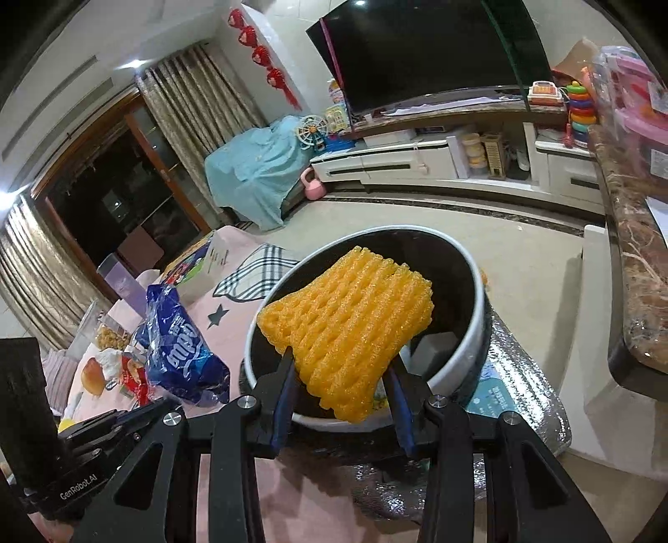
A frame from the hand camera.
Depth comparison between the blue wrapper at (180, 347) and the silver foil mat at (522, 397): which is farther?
The silver foil mat, I'd say.

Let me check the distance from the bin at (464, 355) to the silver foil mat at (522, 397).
It's about 32.8 cm.

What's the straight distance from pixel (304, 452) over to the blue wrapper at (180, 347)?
9.9 cm

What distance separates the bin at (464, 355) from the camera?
Depth: 12.6 cm.

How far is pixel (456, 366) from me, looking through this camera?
Roughly 12.3 cm from the viewpoint.

